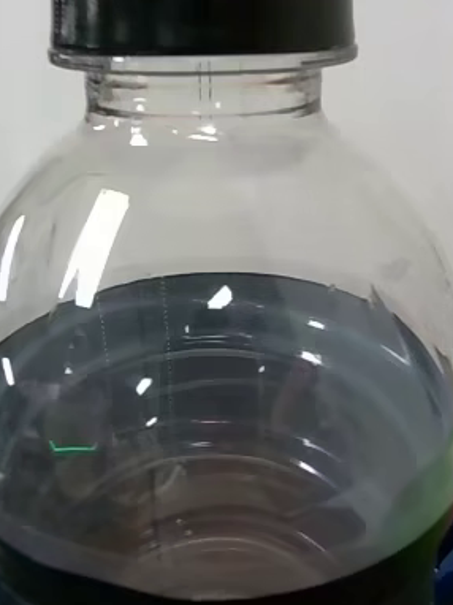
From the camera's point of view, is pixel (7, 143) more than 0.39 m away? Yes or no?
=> Yes.
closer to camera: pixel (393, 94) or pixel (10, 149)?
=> Pixel (393, 94).
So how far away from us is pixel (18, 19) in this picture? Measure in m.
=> 0.504 m.
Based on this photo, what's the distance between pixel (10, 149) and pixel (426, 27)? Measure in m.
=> 0.456 m.
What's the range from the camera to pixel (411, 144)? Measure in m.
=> 0.288 m.
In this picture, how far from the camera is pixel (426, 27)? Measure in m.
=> 0.262 m.
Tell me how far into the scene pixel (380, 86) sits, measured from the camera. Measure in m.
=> 0.288 m.
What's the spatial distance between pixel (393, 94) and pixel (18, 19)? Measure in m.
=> 0.362 m.
